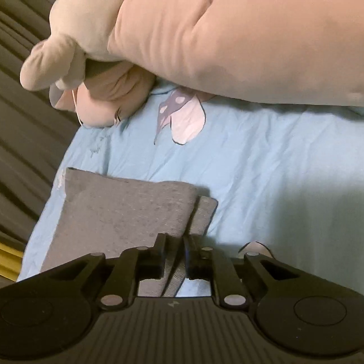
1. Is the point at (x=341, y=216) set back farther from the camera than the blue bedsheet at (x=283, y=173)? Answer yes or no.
No
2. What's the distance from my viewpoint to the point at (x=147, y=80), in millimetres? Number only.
344
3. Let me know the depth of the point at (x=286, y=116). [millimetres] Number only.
173
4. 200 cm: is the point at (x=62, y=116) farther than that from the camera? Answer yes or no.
No
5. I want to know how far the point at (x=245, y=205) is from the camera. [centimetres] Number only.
16.0
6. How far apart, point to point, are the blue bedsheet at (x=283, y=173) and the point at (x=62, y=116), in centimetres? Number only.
129.1
